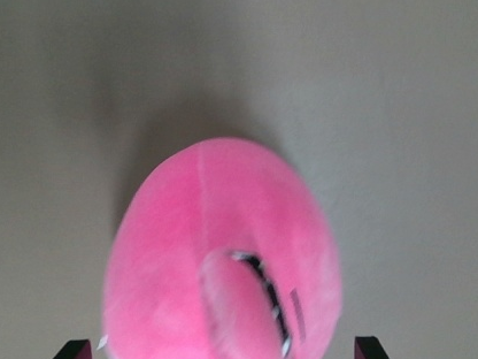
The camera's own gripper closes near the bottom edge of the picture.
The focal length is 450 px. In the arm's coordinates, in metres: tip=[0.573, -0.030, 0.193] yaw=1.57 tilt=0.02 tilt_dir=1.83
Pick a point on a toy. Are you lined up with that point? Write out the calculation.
Toy: pixel (216, 274)
Where the gripper would land: (225, 326)
Offset right in the image ~ -0.004 m
Offset up in the image ~ 0.018 m
Image right, in the arm's axes = (cos(yaw), sin(yaw)) = (cos(1.57), sin(1.57)) = (0.001, 1.000)
Image up, in the arm's axes = (-sin(yaw), cos(yaw)) = (-1.000, 0.001)
Move = offset right * image right + offset up * image up = -0.004 * (0.001, 1.000) + 0.018 * (-1.000, 0.001) = (-0.018, -0.004) m
Goal = tip + move = (0.573, -0.030) + (-0.018, -0.004) = (0.555, -0.034) m
Distance to move = sqrt((-0.018)**2 + (-0.004)**2) = 0.018 m
Lined up (within 0.02 m)? 0.018 < 0.02, so yes
